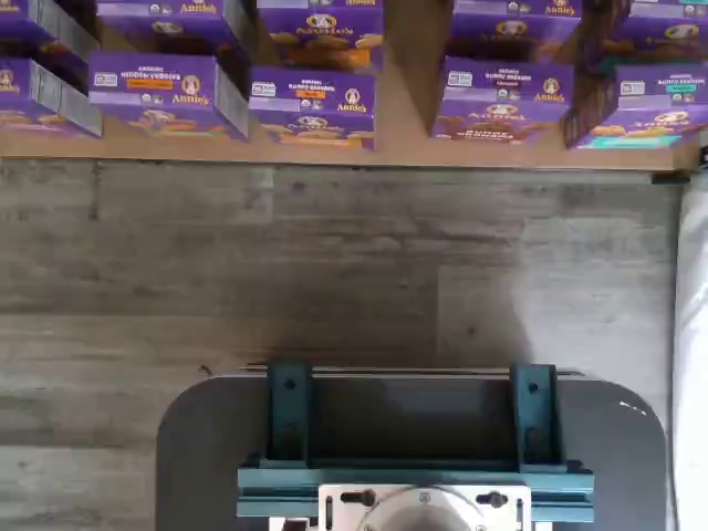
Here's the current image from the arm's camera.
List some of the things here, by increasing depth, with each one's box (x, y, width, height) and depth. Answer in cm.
1. purple snack box: [562, 64, 146, 85]; 71.2 cm
2. purple snack box: [249, 67, 127, 82]; 71.7 cm
3. purple snack box: [433, 58, 140, 86]; 71.8 cm
4. purple snack box: [90, 52, 159, 88]; 71.9 cm
5. purple snack box: [0, 58, 102, 78]; 74.1 cm
6. purple snack box: [449, 0, 133, 62]; 74.8 cm
7. purple snack box: [584, 0, 124, 66]; 75.9 cm
8. purple snack box: [0, 0, 100, 88]; 77.5 cm
9. purple snack box: [258, 0, 126, 71]; 78.8 cm

